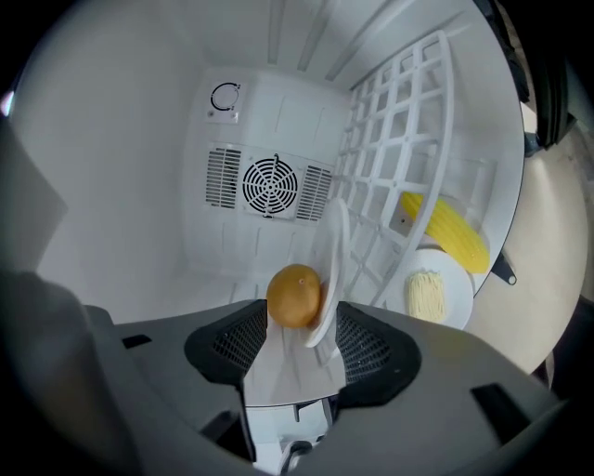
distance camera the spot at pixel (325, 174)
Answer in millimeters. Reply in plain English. In this image, the depth of the spot at pixel (325, 174) is roughly 201 millimeters.
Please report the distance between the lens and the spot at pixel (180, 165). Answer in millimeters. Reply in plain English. The distance between the lens and the spot at pixel (180, 165) is 147 millimeters.
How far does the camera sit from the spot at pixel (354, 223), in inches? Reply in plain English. From the viewpoint of this photo, the spot at pixel (354, 223) is 5.5 inches away.
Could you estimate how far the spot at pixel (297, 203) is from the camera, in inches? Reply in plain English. Along the camera's viewing axis, the spot at pixel (297, 203) is 8.3 inches out.
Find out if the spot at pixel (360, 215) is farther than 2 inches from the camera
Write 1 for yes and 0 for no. 1
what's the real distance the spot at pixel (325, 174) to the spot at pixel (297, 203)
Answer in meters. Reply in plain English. The estimated distance from the spot at pixel (297, 203) to the spot at pixel (325, 174) is 0.062 meters.
